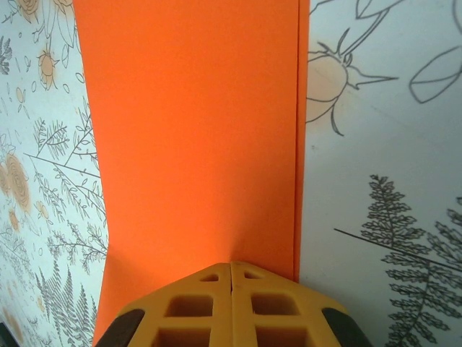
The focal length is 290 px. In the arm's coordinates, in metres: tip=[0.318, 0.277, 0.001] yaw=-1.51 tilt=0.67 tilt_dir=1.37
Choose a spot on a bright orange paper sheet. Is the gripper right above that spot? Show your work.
Bright orange paper sheet: at (196, 90)
Where the gripper would land: (233, 276)
Error right in the picture ≈ -0.012 m
Error up in the picture ≈ 0.059 m
Picture right, in the arm's axes = (cos(yaw), sin(yaw)) = (cos(-1.51), sin(-1.51)) = (0.061, -0.998)
Picture up, in the arm's axes = (-sin(yaw), cos(yaw)) = (0.998, 0.061)
Move = error right × picture right + error up × picture up = -0.012 × (0.061, -0.998) + 0.059 × (0.998, 0.061) = (0.058, 0.016) m
Target = tip + move = (0.318, 0.277) + (0.058, 0.016) = (0.376, 0.293) m
Distance to move = √(0.058² + 0.016²) = 0.060 m
Lined up (within 0.02 m)? 0.060 ≥ 0.02, so no
